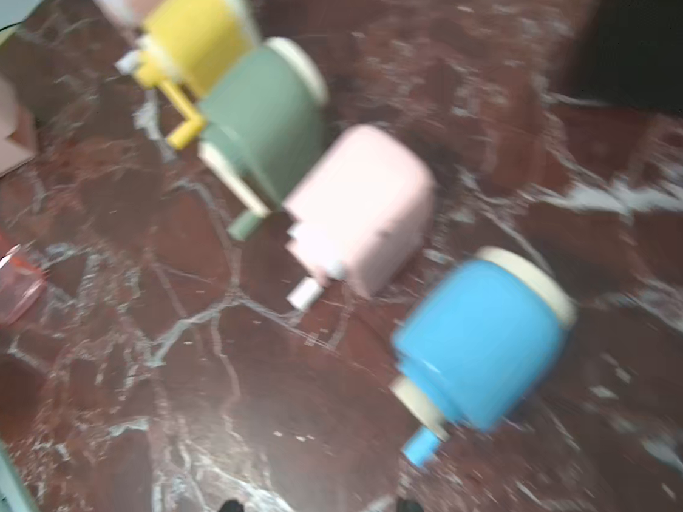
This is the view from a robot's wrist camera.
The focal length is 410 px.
- length of the blue sharpener: 8.2 cm
- measured depth of the blue sharpener: 17.3 cm
